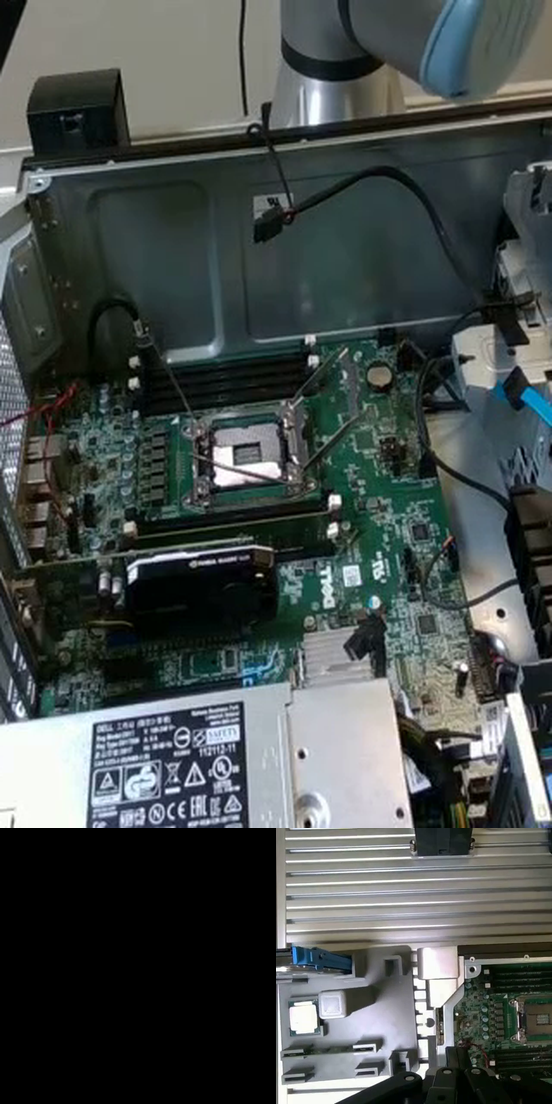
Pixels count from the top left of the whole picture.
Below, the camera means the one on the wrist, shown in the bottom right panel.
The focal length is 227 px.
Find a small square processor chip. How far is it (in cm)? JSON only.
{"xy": [303, 1018], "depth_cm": 34.8}
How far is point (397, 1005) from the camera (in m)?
0.364
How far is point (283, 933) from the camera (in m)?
0.375
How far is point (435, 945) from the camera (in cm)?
37.6
